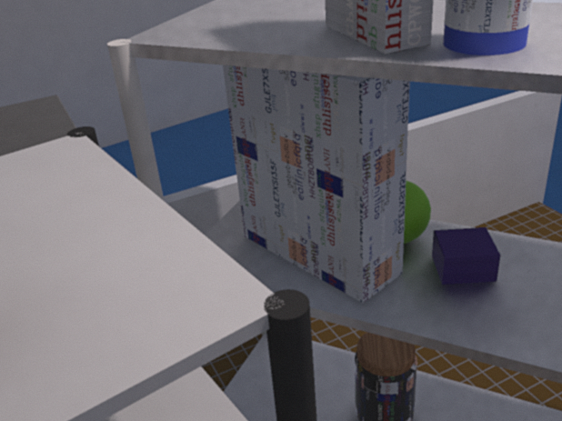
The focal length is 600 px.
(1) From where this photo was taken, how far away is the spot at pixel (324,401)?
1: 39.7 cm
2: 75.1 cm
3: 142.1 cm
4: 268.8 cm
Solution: 2
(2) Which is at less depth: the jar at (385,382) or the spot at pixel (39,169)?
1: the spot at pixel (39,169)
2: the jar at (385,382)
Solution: 1
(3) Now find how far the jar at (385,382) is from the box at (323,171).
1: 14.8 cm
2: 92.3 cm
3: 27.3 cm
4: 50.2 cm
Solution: 3
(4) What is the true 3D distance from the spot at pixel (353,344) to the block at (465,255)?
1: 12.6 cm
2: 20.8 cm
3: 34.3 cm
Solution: 3
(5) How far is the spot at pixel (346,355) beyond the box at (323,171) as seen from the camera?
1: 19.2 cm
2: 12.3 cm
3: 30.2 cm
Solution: 3
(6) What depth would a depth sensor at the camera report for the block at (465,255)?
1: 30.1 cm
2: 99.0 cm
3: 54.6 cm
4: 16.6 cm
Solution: 3
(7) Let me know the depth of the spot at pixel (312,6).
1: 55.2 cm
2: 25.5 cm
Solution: 1
